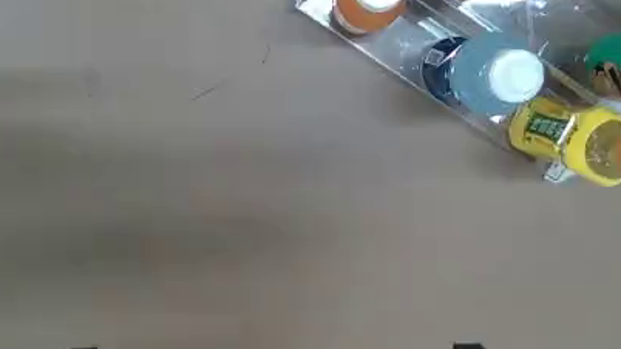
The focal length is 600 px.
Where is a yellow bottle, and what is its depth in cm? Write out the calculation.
Location: (600, 144)
Opposite edges: (572, 171), (600, 107)
Span in pixels = √((600 − 572)² + (171 − 107)²) = 70 px
Actual span ≈ 6.0 cm
Depth = focal length × actual span ÷ span in pixels = 600 × 6.0 ÷ 70 = 51.4 cm
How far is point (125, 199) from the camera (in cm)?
67.9
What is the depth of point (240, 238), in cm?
68.6
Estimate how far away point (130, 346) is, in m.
0.702
